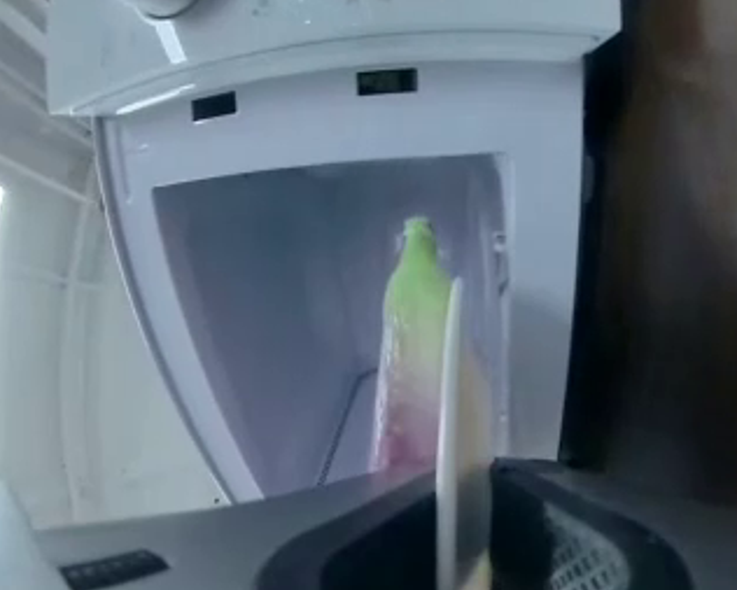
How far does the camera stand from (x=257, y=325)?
27.8 centimetres

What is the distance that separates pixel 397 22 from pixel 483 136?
0.055 metres

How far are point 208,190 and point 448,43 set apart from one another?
0.165 meters

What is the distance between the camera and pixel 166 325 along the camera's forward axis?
0.201m

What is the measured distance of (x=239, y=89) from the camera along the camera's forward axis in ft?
0.468

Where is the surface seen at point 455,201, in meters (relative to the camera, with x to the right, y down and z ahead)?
(0.096, -0.107, 0.385)

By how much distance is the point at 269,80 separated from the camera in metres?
0.138

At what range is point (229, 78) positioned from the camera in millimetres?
136

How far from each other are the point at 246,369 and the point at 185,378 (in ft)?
0.155

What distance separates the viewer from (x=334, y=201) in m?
0.413

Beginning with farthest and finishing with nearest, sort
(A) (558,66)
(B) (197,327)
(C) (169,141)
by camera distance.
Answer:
(B) (197,327) → (C) (169,141) → (A) (558,66)

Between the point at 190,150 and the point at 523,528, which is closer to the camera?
the point at 523,528

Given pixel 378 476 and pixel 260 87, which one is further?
pixel 260 87

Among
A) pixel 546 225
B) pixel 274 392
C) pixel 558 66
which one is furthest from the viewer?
pixel 274 392

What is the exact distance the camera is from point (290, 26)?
10.6 cm

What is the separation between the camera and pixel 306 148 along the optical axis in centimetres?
15.0

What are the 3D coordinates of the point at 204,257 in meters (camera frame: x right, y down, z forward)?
(-0.099, -0.021, 0.214)

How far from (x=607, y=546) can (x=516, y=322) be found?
0.380 feet

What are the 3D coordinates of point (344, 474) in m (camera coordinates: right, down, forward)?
(-0.031, 0.175, 0.338)

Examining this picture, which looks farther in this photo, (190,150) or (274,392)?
(274,392)

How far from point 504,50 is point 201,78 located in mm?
122

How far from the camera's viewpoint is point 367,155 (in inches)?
5.69

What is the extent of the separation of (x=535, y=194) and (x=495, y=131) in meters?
0.032
